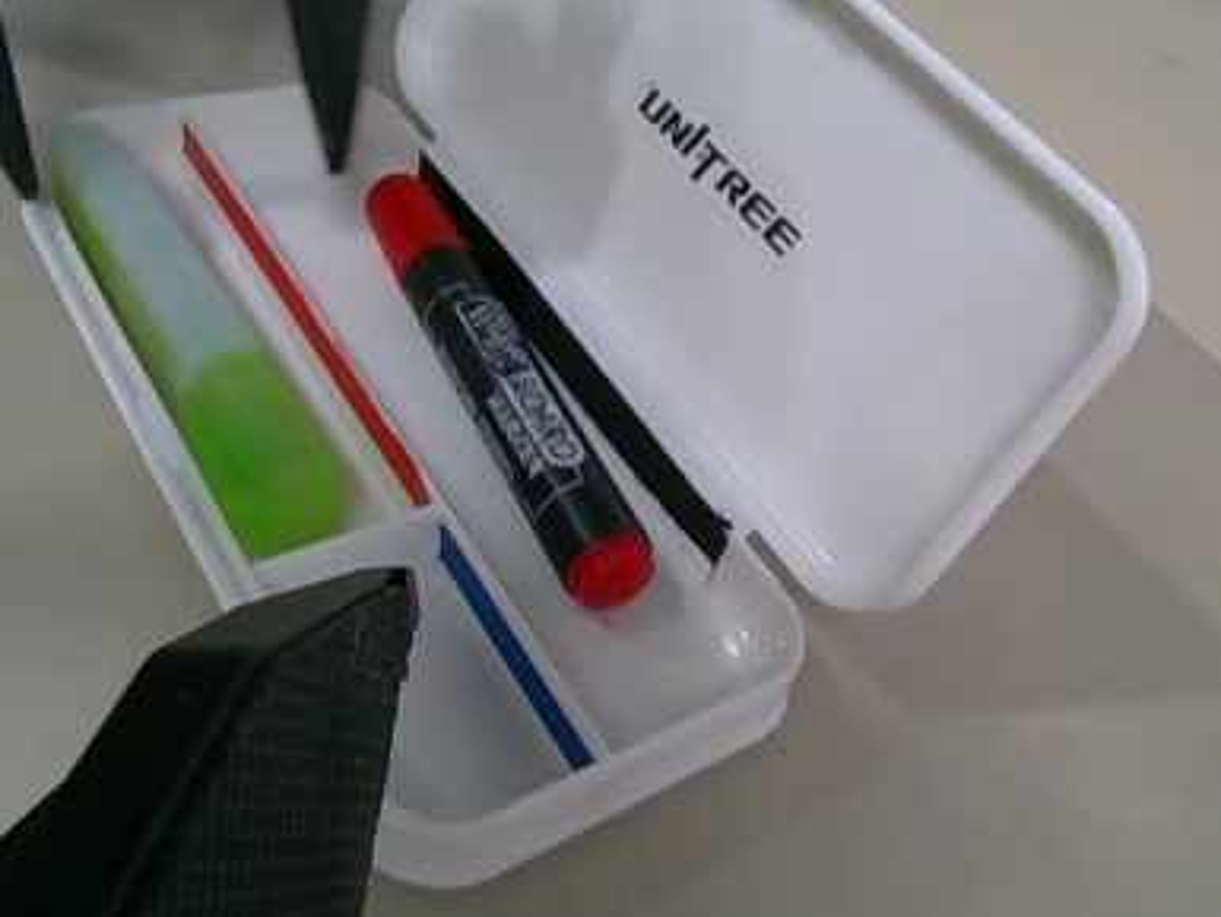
Q1. Could a parallel gripper set to 0.04 m close around the red marker at [594, 544]? Yes or no?
A1. Yes

